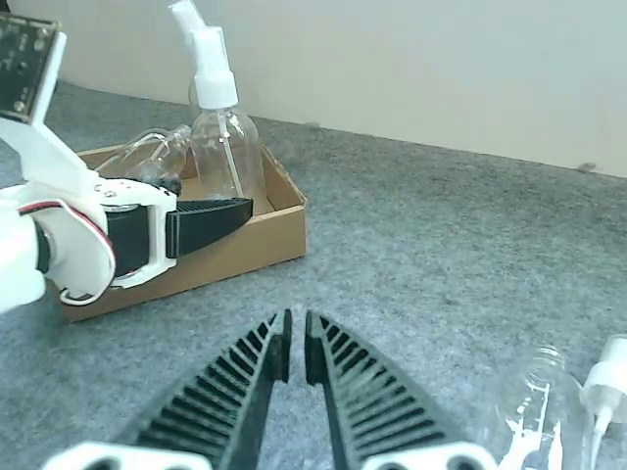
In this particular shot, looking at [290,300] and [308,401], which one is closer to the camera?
[308,401]

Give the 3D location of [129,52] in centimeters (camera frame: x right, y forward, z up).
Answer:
(-24.0, 54.8, 22.7)

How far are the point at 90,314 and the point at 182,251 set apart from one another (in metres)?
0.078

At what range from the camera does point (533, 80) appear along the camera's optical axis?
37.2 centimetres

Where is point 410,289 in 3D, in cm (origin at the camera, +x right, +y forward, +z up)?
(5.4, 27.8, -3.4)

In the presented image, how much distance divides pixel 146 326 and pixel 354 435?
0.680 ft

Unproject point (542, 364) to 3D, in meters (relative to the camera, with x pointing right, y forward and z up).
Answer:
(0.113, 0.231, -0.067)

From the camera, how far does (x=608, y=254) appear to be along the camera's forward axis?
0.300 m

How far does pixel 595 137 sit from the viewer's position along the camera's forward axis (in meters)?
0.376

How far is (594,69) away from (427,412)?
0.364 m

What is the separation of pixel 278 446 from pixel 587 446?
137mm

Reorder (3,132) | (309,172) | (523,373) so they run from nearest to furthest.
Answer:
(3,132) → (523,373) → (309,172)

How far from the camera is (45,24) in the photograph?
15.1 centimetres

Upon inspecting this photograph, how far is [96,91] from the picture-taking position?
59.9 cm

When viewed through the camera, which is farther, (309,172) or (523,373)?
(309,172)

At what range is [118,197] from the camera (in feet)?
0.652

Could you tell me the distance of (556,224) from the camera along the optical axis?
12.90 inches

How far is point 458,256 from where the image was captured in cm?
30.3

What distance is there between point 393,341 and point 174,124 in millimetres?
374

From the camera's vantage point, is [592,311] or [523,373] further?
[592,311]

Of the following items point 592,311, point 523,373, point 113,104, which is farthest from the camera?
point 113,104

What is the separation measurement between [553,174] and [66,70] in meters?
0.630

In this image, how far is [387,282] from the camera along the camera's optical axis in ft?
0.929
